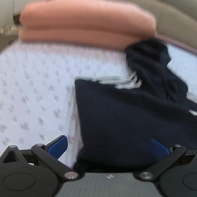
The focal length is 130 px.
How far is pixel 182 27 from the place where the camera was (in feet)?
2.82

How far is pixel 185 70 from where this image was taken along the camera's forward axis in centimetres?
57.7

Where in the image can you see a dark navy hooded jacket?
(135, 115)

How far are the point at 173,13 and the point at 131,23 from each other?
0.77 m

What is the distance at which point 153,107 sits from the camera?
25.8 centimetres

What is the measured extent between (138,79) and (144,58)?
3.82 inches

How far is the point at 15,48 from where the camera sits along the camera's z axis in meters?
0.43

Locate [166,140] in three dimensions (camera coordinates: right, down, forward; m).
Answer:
(0.126, 0.079, 0.210)

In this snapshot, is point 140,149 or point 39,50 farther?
point 39,50

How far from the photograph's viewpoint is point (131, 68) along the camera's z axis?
1.350 ft

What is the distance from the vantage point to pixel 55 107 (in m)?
0.26

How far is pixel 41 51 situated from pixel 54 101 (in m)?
0.27

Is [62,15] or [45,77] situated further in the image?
[62,15]

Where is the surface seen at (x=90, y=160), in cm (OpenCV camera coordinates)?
(-1.3, 8.8, 17.0)

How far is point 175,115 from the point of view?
24.2 cm

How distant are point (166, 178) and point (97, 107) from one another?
0.20m

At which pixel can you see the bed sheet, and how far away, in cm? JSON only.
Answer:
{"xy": [23, 87], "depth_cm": 28.3}

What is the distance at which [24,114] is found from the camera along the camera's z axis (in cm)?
23.1

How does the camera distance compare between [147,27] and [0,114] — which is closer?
[0,114]

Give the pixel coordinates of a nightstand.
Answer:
(5, 36)
